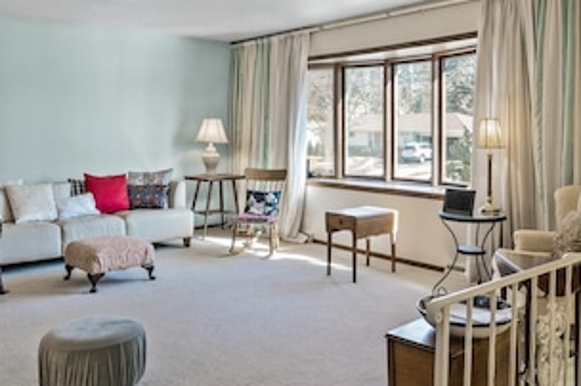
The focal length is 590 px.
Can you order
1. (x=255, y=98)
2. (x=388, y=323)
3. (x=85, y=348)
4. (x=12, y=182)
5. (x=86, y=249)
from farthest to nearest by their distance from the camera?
(x=255, y=98) → (x=12, y=182) → (x=86, y=249) → (x=388, y=323) → (x=85, y=348)

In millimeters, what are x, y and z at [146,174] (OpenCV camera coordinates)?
(-1693, -240, 7156)

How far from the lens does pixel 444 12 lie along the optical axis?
5.43 m

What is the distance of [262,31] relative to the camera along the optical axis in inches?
285

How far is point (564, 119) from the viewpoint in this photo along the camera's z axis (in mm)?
4269

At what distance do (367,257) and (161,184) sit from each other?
2.59 meters

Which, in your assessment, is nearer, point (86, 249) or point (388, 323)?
point (388, 323)

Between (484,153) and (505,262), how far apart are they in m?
2.58

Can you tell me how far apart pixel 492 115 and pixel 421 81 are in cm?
134

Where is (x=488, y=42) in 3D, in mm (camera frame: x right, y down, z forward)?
(1692, -1283, 4862)

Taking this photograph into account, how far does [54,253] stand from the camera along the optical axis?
20.0 feet

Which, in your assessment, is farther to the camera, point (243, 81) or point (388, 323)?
point (243, 81)

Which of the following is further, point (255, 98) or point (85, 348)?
point (255, 98)

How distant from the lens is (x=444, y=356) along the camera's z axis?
5.85 feet

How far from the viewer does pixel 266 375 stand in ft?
11.5

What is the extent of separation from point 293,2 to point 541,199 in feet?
9.32

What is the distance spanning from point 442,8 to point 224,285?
327 centimetres

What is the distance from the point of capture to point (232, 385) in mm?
3396

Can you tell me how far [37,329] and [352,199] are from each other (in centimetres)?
345

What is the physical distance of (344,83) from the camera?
6.94 m

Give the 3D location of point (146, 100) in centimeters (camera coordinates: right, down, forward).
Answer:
(-182, -120, 757)

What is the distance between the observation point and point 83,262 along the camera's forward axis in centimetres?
527

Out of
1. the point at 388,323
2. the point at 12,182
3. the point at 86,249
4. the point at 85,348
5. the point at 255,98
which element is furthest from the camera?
the point at 255,98
